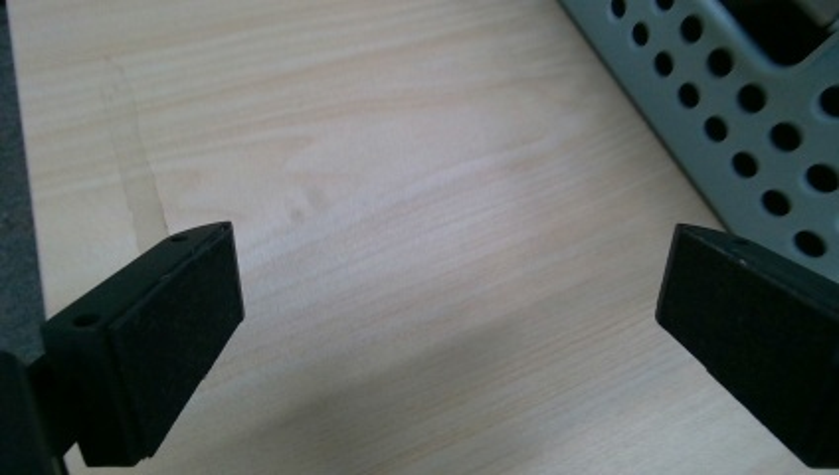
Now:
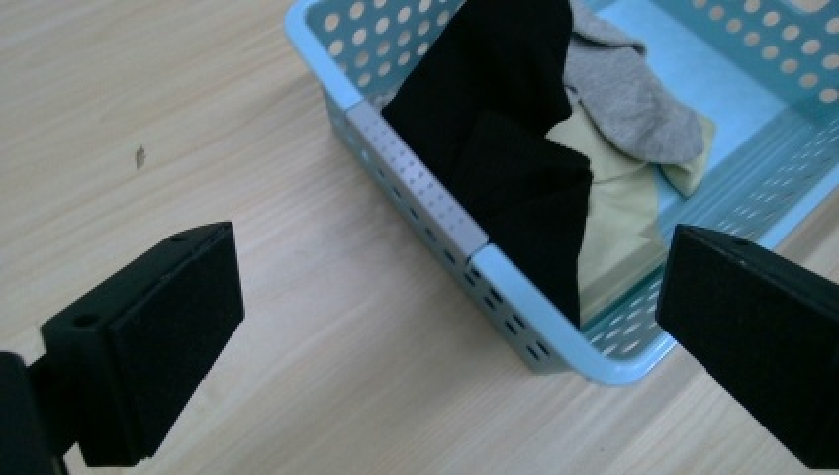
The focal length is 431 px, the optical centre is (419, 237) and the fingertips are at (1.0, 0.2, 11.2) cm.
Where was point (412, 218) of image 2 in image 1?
[629, 48]
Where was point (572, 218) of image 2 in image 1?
out of view
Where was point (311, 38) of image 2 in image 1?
out of view
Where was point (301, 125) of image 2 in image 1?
out of view
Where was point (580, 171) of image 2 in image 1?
out of view
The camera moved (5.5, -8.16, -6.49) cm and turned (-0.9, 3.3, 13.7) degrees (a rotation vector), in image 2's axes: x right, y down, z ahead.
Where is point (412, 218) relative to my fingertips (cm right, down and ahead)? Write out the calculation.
In image 1: (629, 48)
Lens distortion: small
With the camera's turn undone = (629, 48) rotated by (0.9, -3.3, -13.7) degrees = (551, 3)
Shift in y = 3 - 218 = -215 px
Pixels from centre = 3 - 237 = -234 px
Depth = (focal length * move down - pixels from centre * move ahead) / shift = (431 * (-8.16) - (-234) * (-6.49)) / (-215) = (-3516.96 - 1518.66) / (-215) = -5035.62 / (-215) = 23.4 cm
Right of the camera = (x - centre x) * depth / focal length = (412 - 419) * 23.4 / 431 = -0.4 cm
Down from the camera = (y - centre y) * depth / focal length = (218 - 237) * 23.4 / 431 = -1.0 cm
Offset = (right, down, depth) - fingertips = (-0.4, -1.0, 23.4) - (1.0, 0.2, 11.2) = (-1.4, -1.2, 12.2) cm
If I closed now, would that point be between the fingertips? no
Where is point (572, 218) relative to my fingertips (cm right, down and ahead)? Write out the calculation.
In image 1: out of view, so can't triangulate
Depth by eye ~ 17.9 cm
Right of the camera = (x - centre x) * depth / focal length = (572 - 419) * 17.9 / 431 = 6.4 cm
Down from the camera = (y - centre y) * depth / focal length = (218 - 237) * 17.9 / 431 = -0.8 cm
Offset = (right, down, depth) - fingertips = (6.4, -0.8, 17.9) - (1.0, 0.2, 11.2) = (5.4, -1.0, 6.7) cm
If I closed now, would that point be between the fingertips? no
